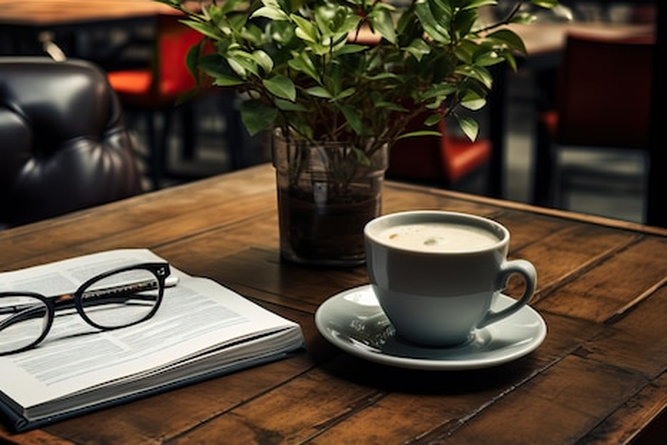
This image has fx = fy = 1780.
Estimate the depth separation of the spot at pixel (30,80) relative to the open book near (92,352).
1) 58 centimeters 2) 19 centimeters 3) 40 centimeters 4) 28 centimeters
1) 58 centimeters
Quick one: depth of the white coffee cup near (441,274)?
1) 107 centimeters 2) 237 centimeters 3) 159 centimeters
1) 107 centimeters
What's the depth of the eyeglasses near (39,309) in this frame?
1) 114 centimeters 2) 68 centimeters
1) 114 centimeters
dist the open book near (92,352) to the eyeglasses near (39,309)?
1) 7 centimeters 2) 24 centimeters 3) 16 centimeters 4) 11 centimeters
1) 7 centimeters
